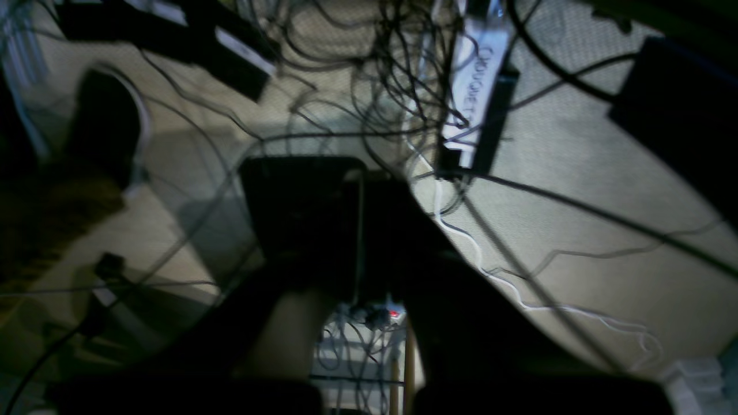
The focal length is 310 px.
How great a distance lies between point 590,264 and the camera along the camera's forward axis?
38.8cm
